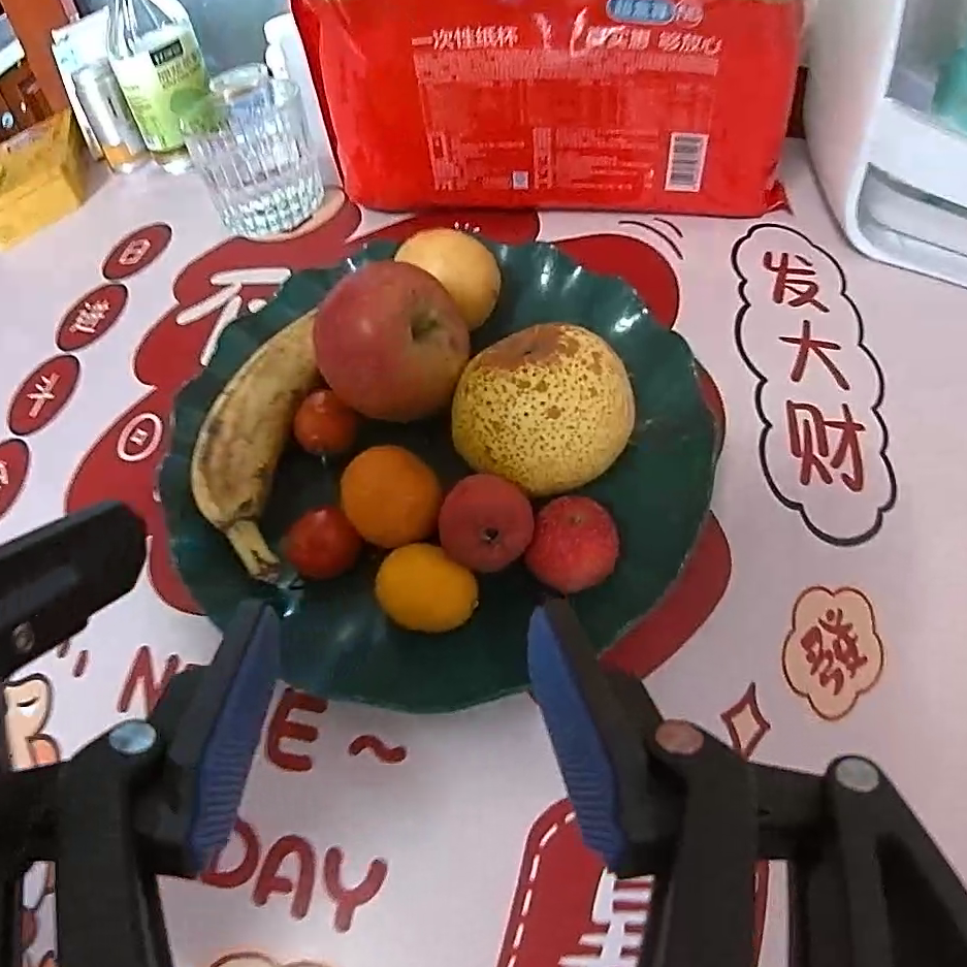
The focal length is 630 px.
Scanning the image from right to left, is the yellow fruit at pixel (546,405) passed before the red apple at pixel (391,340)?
yes
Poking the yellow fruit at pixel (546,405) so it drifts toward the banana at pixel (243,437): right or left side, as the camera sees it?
right
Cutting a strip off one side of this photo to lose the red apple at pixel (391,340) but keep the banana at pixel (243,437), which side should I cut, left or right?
right
